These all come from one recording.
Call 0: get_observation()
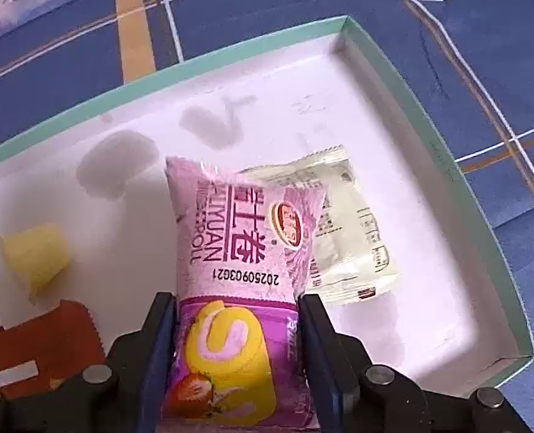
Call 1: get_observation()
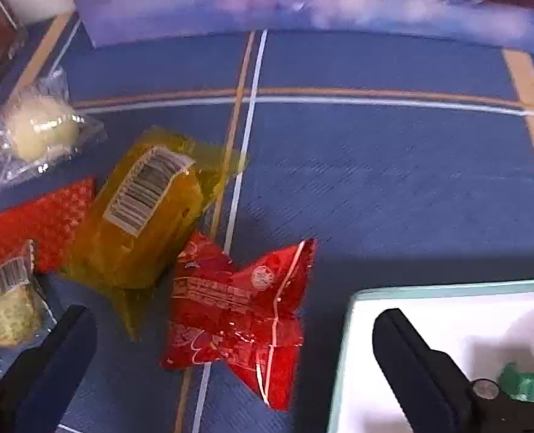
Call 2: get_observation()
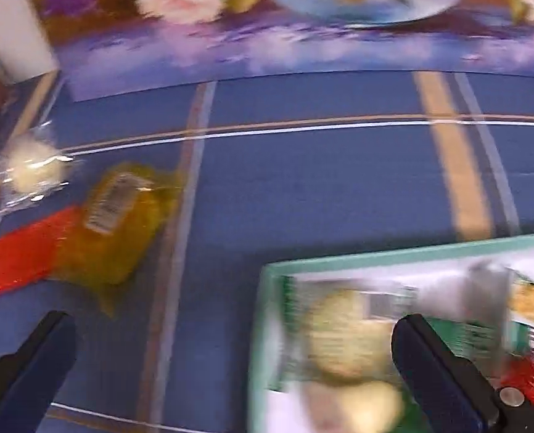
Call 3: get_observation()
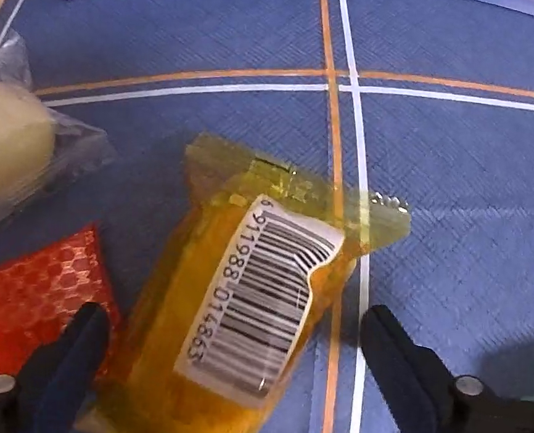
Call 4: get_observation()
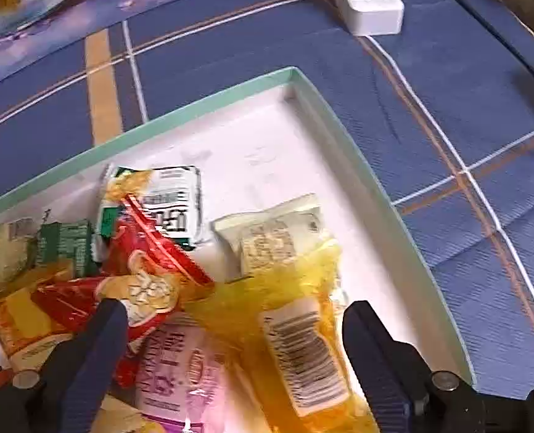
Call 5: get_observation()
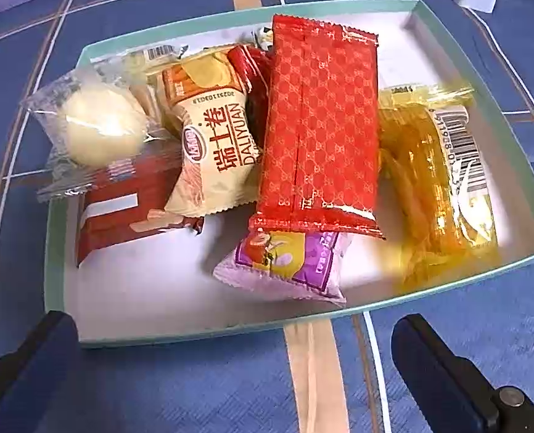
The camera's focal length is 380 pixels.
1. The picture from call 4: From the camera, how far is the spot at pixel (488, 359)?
around 19.2cm
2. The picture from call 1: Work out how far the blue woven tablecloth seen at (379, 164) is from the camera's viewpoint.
around 21.3cm
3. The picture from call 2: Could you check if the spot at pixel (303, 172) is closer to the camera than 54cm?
yes
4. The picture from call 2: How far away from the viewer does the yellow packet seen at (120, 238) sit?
around 22.9cm
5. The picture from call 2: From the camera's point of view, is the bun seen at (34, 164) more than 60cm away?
no
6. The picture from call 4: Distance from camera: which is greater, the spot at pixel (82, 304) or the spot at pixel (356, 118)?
the spot at pixel (356, 118)
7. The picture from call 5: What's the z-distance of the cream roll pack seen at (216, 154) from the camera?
around 17.5cm
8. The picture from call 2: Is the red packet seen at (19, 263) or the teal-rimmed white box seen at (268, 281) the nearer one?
the teal-rimmed white box
